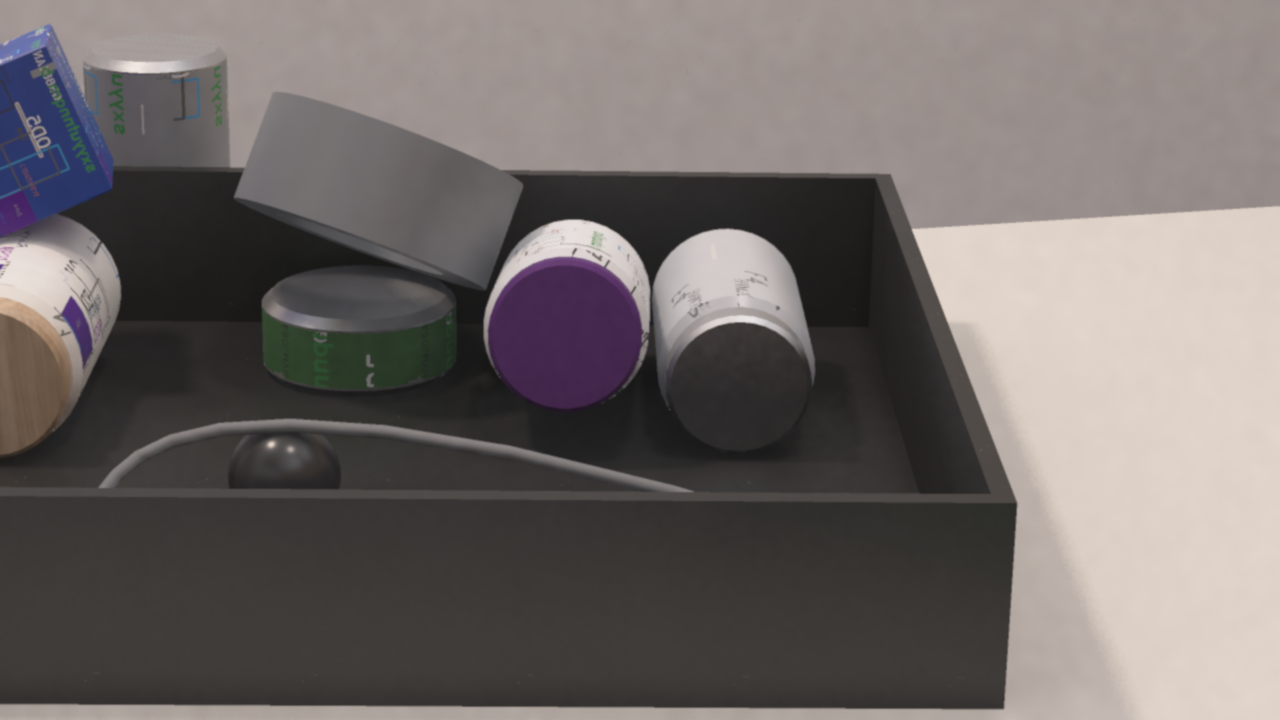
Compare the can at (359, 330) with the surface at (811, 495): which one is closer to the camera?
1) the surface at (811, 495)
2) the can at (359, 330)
1

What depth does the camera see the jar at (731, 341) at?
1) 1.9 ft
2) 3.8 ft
2

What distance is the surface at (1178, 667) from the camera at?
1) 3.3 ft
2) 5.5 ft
1

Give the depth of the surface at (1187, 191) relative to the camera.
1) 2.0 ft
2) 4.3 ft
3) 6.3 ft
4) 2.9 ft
3

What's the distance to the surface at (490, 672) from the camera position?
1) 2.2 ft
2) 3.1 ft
2

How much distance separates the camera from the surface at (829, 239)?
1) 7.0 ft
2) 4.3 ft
2

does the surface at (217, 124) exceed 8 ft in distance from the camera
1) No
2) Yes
1

